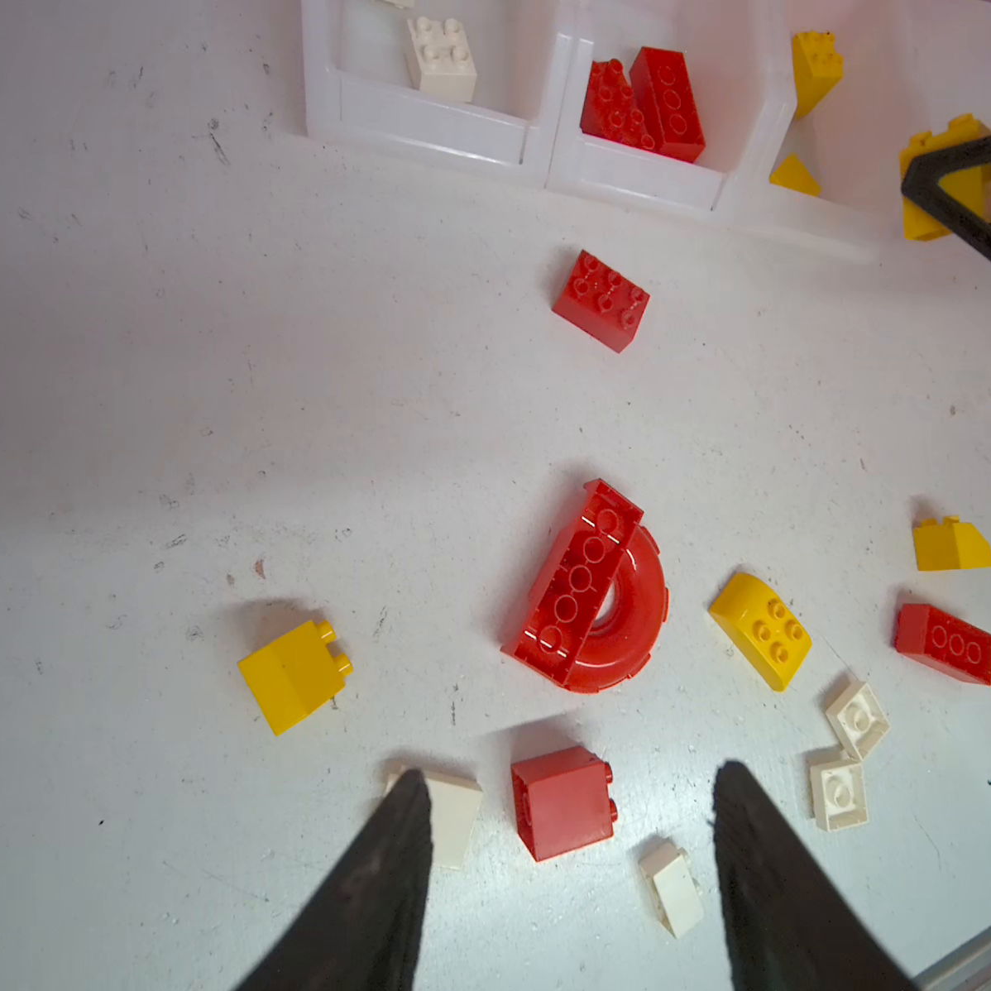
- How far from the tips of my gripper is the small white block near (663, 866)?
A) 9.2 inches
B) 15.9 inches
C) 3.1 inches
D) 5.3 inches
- A
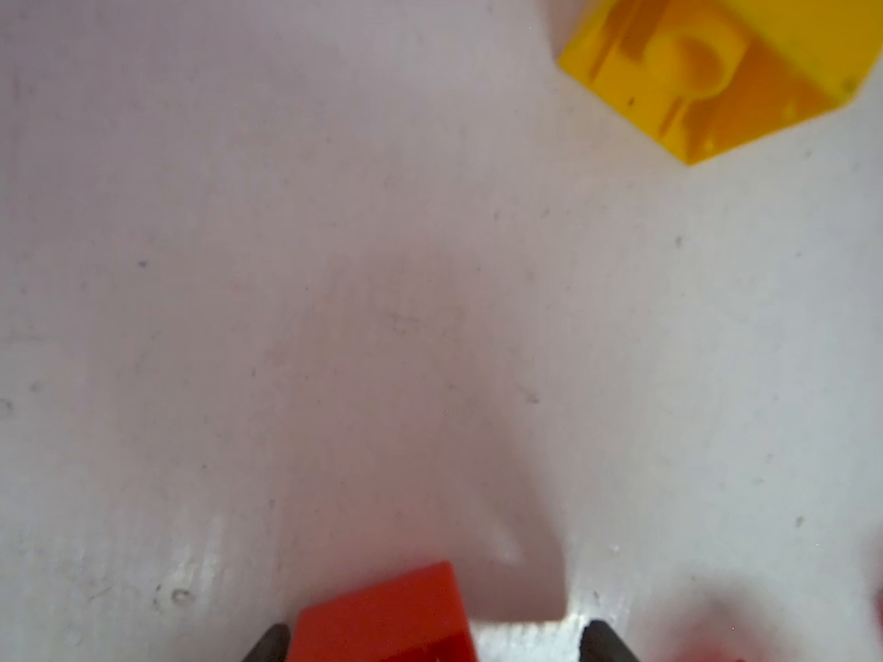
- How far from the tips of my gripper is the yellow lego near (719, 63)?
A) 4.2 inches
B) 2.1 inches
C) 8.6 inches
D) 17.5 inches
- A
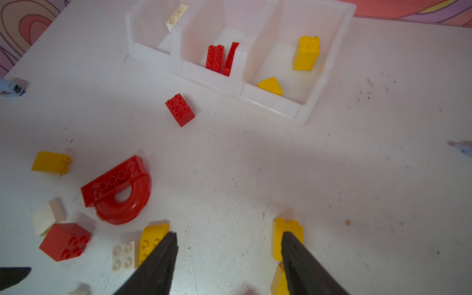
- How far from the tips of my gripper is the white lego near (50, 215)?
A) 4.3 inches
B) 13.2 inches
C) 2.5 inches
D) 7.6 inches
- B
